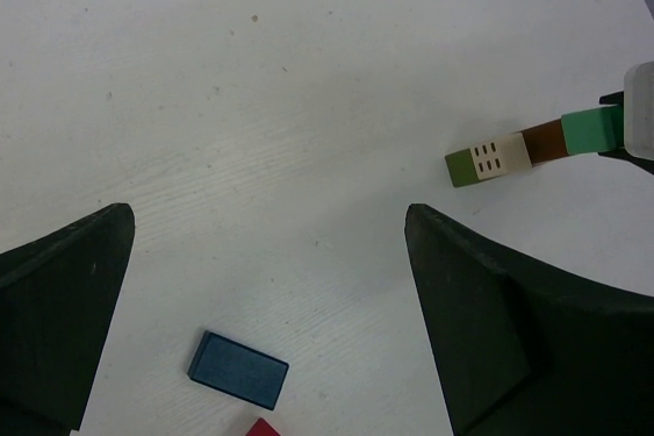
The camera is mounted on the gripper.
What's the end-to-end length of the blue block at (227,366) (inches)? 2.4 inches
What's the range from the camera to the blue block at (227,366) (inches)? 11.3 inches
